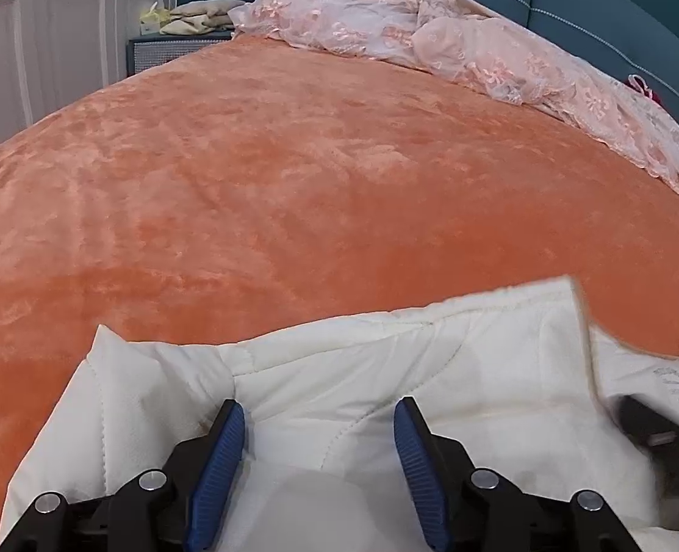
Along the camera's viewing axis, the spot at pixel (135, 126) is 271 millimeters out.
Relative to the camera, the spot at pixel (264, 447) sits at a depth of 102 millimeters.
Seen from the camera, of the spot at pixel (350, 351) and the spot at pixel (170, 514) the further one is the spot at pixel (350, 351).
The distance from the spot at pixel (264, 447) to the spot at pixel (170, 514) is 45 millimeters.
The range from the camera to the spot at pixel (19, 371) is 98 millimeters.
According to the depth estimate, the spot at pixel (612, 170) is 529 millimeters from the camera.
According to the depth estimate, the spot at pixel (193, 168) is 226 millimeters from the camera.
